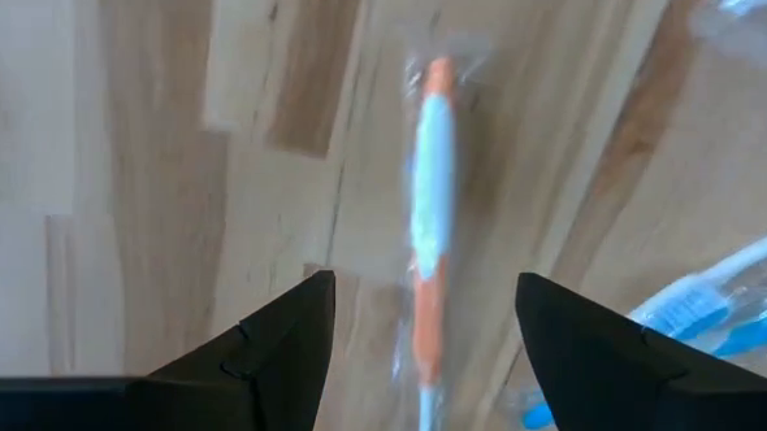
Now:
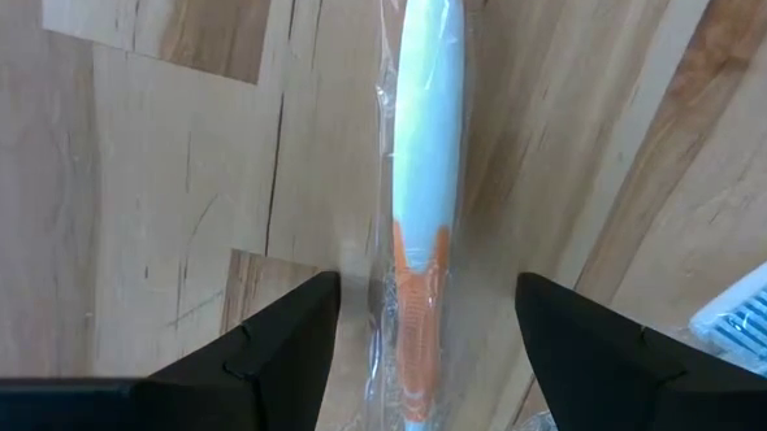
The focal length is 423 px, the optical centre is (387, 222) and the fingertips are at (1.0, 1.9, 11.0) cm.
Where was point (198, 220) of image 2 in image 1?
[283, 244]
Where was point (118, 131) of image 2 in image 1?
[239, 190]
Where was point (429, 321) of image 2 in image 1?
[434, 315]
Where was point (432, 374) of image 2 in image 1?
[437, 354]
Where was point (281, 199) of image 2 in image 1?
[338, 231]
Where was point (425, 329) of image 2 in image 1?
[432, 321]
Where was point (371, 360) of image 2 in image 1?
[396, 341]
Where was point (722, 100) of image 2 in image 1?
[637, 171]
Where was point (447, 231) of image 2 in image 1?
[445, 254]
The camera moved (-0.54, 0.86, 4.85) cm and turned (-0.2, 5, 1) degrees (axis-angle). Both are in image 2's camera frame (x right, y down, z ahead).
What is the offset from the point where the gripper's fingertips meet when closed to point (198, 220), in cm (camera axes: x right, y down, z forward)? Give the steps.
Same point in image 1: (283, 244)
Lens distortion: small
With the camera's turn undone = (283, 244) rotated by (0.2, -5, -1) degrees = (243, 245)
Shift in x = 243 - 198 = 45 px
Pixels from centre = 243 - 387 = -144 px
Depth = (focal length * move right - pixels from centre * move ahead) / shift = (423 * (-0.54) - (-144) * 4.85) / 45 = (-228.42 - (-698.4)) / 45 = 469.98 / 45 = 10.4 cm
Right of the camera = (x - centre x) * depth / focal length = (198 - 387) * 10.4 / 423 = -4.6 cm
Down from the camera = (y - centre y) * depth / focal length = (220 - 222) * 10.4 / 423 = 0.0 cm
From the fingertips = (right, down, depth) - fingertips = (-4.6, 0.0, 10.4) - (1.0, 1.9, 11.0) = (-5.6, -1.9, -0.6) cm
Between the fingers? no
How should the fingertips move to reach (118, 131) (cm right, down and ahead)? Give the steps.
Same point in image 1: (239, 190)
Lens distortion: small
With the camera's turn undone = (239, 190) rotated by (0.2, -5, -1) degrees = (196, 190)
Shift in x = 196 - 118 = 78 px
Pixels from centre = 196 - 387 = -191 px
Depth = (focal length * move right - pixels from centre * move ahead) / shift = (423 * (-0.54) - (-191) * 4.85) / 78 = (-228.42 - (-926.35)) / 78 = 697.93 / 78 = 8.9 cm
Right of the camera = (x - centre x) * depth / focal length = (118 - 387) * 8.9 / 423 = -5.7 cm
Down from the camera = (y - centre y) * depth / focal length = (131 - 222) * 8.9 / 423 = -1.9 cm
From the fingertips = (right, down, depth) - fingertips = (-5.7, -1.9, 8.9) - (1.0, 1.9, 11.0) = (-6.7, -3.8, -2.1) cm
Between the fingers? no
